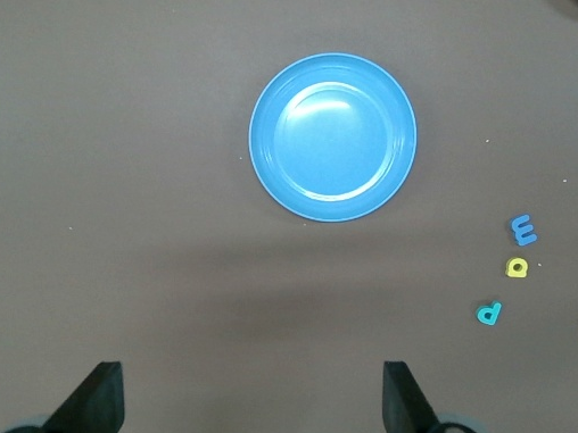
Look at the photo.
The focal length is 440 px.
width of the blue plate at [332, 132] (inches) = 7.7
